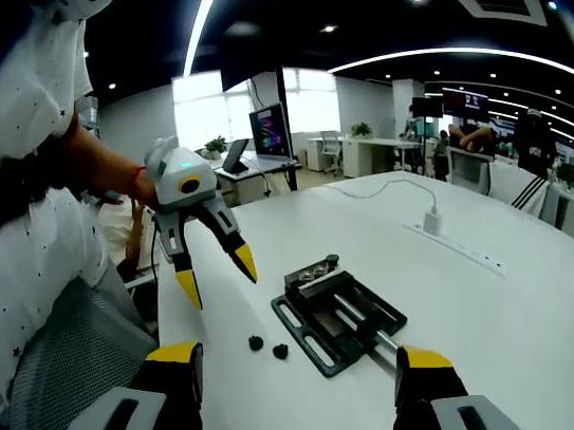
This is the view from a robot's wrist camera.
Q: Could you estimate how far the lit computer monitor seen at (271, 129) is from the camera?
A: 36.1 inches.
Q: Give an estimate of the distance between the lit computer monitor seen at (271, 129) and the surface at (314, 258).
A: 26.7 inches.
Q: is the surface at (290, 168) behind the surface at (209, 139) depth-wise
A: No.
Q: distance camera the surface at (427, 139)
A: 140.3 inches.
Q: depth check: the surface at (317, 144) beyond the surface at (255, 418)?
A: Yes.
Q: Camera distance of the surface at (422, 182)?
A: 35.8 inches.
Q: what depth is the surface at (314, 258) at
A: 16.9 inches.
